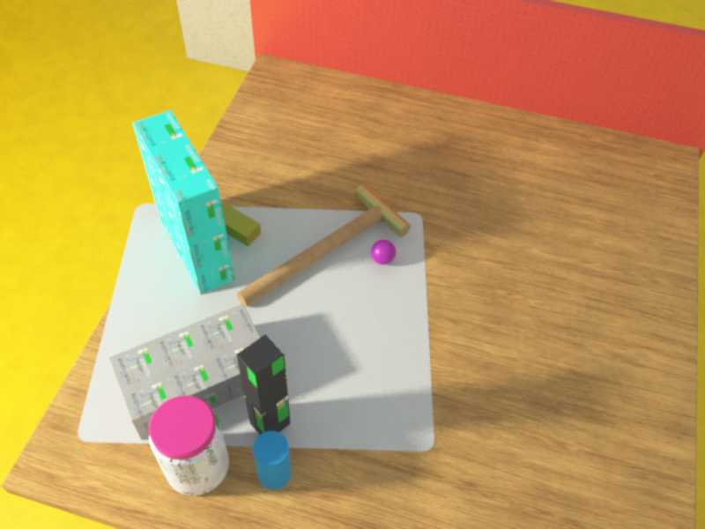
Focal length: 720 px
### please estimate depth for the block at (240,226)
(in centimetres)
113.6 centimeters

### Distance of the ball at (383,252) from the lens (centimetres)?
110.1 centimeters

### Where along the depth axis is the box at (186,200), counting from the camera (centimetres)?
92.2 centimeters

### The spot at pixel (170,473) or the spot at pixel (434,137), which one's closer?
the spot at pixel (170,473)

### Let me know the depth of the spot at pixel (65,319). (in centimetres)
202.2 centimeters

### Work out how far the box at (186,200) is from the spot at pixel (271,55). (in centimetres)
60.8 centimeters

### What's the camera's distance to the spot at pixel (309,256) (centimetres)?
110.7 centimeters

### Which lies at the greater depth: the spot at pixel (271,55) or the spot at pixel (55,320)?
the spot at pixel (55,320)

